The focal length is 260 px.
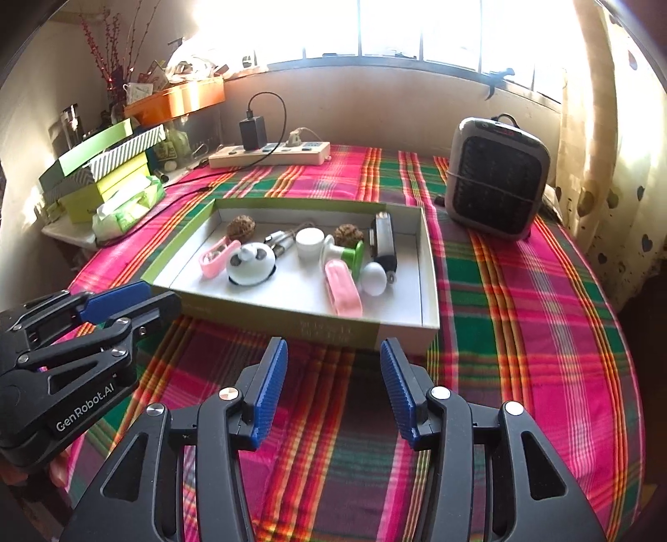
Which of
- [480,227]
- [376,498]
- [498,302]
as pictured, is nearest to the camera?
[376,498]

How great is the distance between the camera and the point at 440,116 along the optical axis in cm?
46.0

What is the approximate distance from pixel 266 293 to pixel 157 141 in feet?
1.630

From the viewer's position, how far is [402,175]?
396 millimetres

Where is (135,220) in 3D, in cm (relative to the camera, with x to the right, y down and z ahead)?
(-31.6, -9.6, 31.9)

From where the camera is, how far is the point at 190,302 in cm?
17.9

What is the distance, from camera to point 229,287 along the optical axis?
8.67 inches

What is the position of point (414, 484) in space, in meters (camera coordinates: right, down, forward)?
(0.048, 0.119, 0.108)

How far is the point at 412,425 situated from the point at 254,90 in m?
0.739

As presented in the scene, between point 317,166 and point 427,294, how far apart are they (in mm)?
335

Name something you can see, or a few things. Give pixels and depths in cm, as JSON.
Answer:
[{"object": "white egg-like ball", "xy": [374, 279], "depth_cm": 19.5}, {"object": "shallow box", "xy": [409, 325], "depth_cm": 14.5}, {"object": "small grey heater", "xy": [496, 184], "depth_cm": 22.2}, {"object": "black bar", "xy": [384, 240], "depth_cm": 21.7}, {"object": "white cap", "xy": [309, 244], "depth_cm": 23.0}, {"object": "pink clip", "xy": [215, 257], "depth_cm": 23.7}]

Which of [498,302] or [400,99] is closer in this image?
[498,302]

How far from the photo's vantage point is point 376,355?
0.172 m

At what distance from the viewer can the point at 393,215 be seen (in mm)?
253

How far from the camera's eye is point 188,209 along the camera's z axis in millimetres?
343

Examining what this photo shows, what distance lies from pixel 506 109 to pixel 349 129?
0.390 meters

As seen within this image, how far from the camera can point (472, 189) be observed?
24.2cm

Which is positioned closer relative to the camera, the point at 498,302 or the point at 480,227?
the point at 498,302
